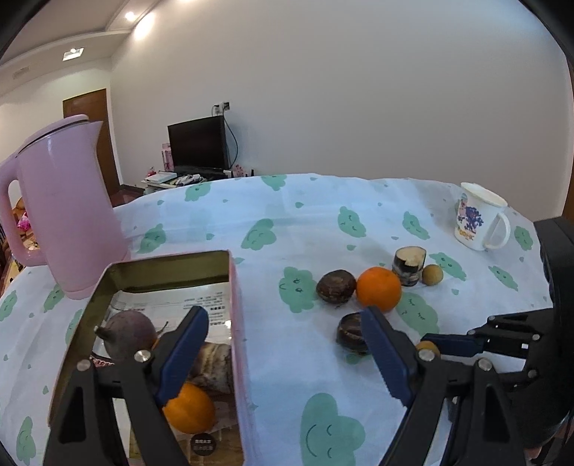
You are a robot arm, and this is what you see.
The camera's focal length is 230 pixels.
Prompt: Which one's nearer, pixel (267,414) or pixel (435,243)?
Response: Pixel (267,414)

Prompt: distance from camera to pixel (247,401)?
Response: Roughly 130 mm

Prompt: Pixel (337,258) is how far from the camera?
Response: Roughly 286 mm

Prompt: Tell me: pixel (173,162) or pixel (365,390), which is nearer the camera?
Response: Pixel (365,390)

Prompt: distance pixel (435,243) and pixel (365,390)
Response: Roughly 276 mm

